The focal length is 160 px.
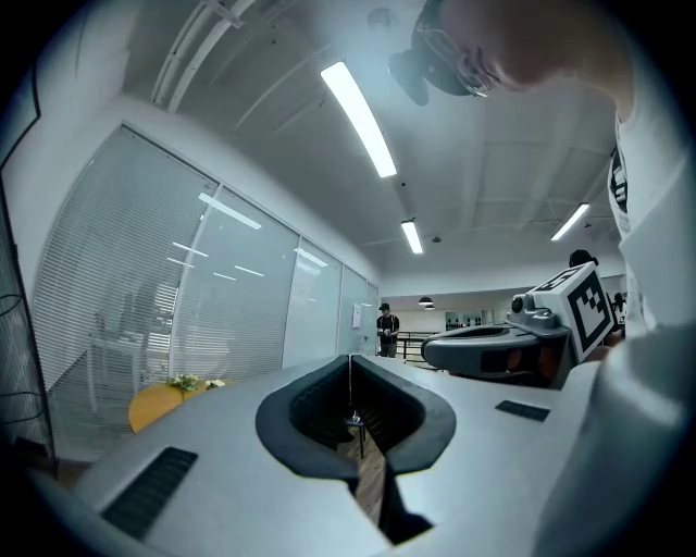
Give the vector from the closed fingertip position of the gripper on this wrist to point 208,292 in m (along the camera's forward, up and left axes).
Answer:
(1.068, -0.056, 1.204)

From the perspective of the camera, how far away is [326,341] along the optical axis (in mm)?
2514

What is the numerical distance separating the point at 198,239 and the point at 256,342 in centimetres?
112.4

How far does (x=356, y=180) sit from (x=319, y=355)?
10.042 ft

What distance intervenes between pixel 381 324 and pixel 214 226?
3217 mm

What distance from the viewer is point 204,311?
1135mm

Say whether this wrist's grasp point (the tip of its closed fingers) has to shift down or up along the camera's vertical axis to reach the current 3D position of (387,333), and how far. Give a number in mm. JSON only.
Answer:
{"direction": "down", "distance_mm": 1047}

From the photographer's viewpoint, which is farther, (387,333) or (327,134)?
(387,333)

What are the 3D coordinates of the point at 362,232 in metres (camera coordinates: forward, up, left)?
(4.175, 1.233, -0.422)

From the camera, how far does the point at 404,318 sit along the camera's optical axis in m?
7.32

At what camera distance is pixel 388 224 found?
12.765ft

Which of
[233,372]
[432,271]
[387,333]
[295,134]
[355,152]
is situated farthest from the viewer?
[432,271]

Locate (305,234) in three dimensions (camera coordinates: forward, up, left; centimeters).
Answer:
(230.8, 65.7, 60.2)

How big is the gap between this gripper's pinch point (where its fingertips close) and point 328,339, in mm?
2655

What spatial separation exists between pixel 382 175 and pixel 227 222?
176.6cm

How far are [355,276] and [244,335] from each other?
2580 millimetres

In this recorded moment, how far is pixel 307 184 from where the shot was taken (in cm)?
241.3

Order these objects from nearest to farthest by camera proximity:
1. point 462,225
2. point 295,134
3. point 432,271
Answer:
point 295,134 < point 462,225 < point 432,271

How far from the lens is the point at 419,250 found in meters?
3.48

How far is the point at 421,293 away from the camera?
4522 mm

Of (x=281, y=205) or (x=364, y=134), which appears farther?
(x=281, y=205)

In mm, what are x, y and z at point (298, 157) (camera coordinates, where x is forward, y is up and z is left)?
(2229, 1966, 768)

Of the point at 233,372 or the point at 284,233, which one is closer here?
the point at 233,372

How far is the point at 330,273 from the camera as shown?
2802 mm

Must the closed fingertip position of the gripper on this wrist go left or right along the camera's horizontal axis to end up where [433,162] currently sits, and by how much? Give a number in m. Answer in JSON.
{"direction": "right", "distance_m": 1.523}

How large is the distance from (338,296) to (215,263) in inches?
80.52

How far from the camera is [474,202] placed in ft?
9.60
